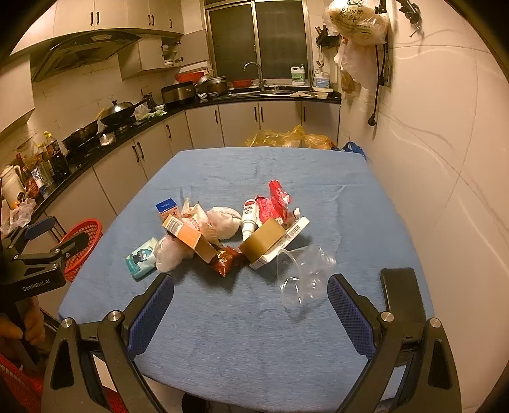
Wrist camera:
> What is the longest measurement of the brown box at pixel (262, 240)?
A: 3.6 centimeters
B: 6.9 centimeters
B
> width of the brown box at pixel (262, 240)?
A: 1.1 centimeters
B: 0.6 centimeters
C: 3.2 centimeters
D: 1.9 centimeters
C
> camera to the brown box at pixel (262, 240) distance pls
A: 26.9 centimeters
B: 96.1 centimeters
C: 62.9 centimeters
D: 41.1 centimeters
A
